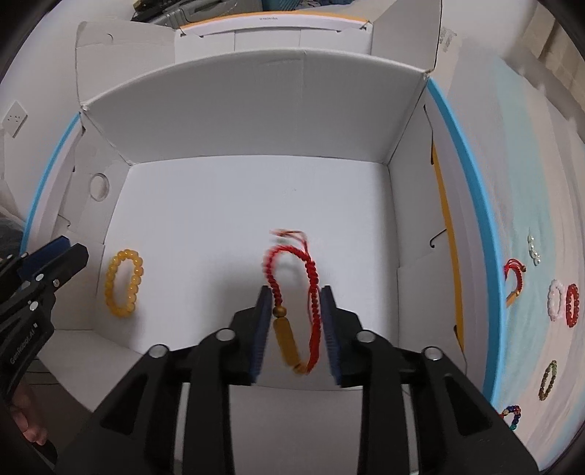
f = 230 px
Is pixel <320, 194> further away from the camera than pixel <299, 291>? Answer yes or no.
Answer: yes
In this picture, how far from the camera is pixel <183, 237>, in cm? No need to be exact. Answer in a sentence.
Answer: It's about 20 cm away.
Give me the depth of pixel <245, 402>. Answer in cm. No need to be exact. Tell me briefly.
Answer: About 16 cm.
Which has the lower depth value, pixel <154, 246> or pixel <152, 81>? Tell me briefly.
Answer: Pixel <152, 81>, I think.
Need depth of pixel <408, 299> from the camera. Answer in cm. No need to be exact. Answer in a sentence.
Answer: The depth is 16 cm.
